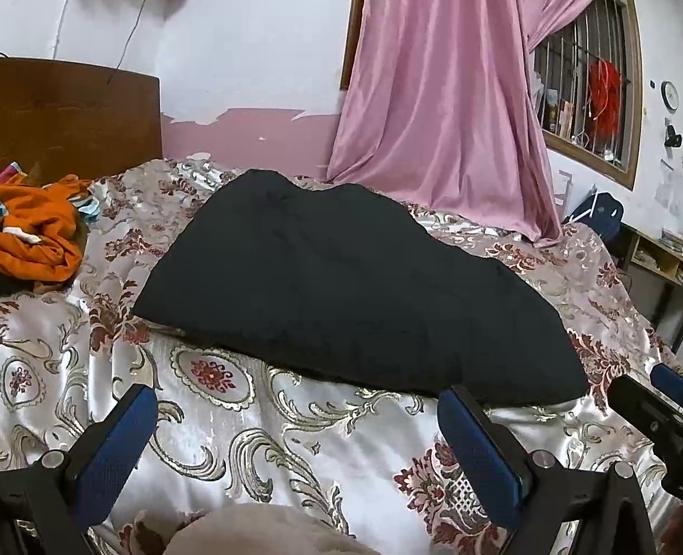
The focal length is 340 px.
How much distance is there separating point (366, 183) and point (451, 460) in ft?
4.230

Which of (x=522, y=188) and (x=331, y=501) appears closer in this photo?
(x=331, y=501)

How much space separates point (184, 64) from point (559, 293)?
68.80 inches

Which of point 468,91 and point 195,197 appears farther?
point 468,91

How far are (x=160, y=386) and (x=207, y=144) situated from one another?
152.8 cm

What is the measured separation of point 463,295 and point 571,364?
183mm

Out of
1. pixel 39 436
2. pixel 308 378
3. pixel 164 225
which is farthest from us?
pixel 164 225

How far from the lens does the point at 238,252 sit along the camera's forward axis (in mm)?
300

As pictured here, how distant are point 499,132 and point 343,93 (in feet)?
2.306

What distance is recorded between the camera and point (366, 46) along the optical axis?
113.5 cm

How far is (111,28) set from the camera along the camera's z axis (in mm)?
836

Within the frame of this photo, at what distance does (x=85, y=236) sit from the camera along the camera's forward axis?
1.915 feet

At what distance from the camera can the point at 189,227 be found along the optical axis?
0.312 metres

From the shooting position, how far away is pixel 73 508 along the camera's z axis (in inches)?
1.66

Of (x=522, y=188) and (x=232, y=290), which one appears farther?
(x=522, y=188)

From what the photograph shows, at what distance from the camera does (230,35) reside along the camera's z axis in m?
1.238

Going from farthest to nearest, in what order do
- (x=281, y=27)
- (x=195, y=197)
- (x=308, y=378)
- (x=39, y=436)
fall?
(x=281, y=27) → (x=195, y=197) → (x=308, y=378) → (x=39, y=436)

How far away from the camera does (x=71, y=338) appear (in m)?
0.299

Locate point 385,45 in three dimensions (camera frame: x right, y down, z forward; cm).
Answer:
(20.9, -94.2, 113.2)

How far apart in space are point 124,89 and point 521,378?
1.525m

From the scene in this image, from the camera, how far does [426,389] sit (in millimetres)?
313

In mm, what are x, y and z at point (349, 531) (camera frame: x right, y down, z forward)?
(13, 187, 199)

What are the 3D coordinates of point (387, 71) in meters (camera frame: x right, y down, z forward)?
(0.213, -0.844, 1.201)
